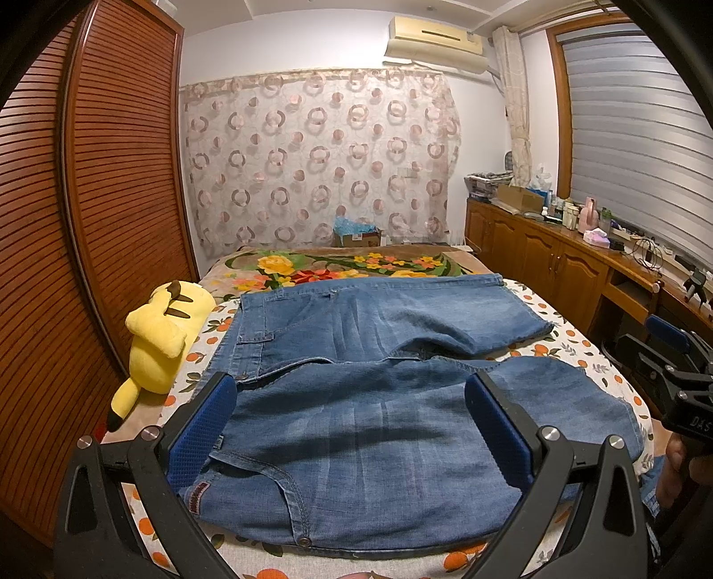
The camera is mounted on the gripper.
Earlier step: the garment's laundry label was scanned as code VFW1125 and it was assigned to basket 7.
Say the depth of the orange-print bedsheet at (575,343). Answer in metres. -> ~0.353m
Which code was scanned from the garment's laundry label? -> VFW1125
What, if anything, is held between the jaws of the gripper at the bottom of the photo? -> The gripper's jaws are open and not gripping anything.
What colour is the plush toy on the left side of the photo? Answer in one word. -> Yellow
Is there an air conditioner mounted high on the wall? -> Yes, there is.
